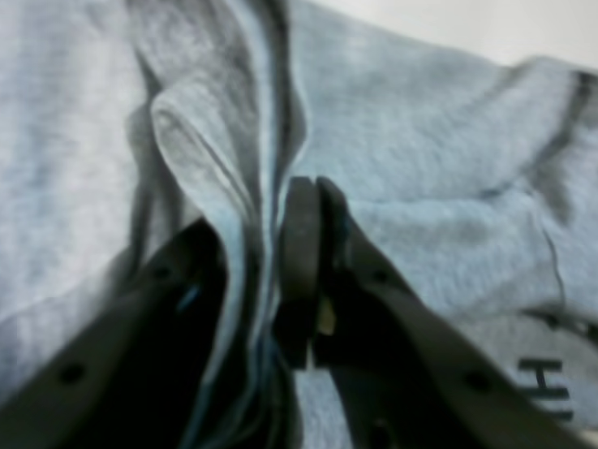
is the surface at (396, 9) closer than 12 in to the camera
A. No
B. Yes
B
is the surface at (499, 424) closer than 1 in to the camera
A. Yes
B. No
B
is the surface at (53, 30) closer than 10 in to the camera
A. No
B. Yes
B
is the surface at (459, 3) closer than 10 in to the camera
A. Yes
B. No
A
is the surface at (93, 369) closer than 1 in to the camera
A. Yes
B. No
B
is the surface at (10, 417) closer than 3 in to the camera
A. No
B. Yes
B
